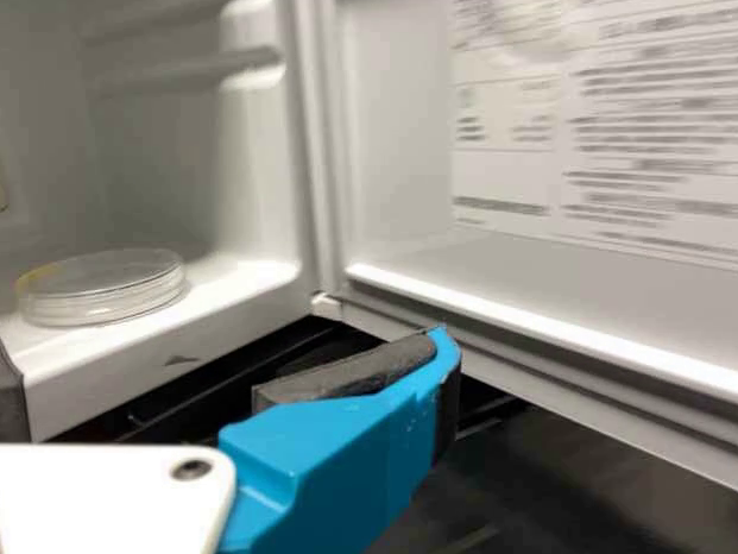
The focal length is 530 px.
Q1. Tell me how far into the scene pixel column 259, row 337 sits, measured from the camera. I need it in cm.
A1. Pixel column 259, row 337 sits about 35.6 cm away.

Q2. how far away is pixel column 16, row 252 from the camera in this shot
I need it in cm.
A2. Depth: 46.8 cm.

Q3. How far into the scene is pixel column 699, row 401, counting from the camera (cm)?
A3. It's about 18.8 cm away.

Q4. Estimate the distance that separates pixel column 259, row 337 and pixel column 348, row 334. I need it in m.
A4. approx 0.069 m

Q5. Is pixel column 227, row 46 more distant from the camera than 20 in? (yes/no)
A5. No

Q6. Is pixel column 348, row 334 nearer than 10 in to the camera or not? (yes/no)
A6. No

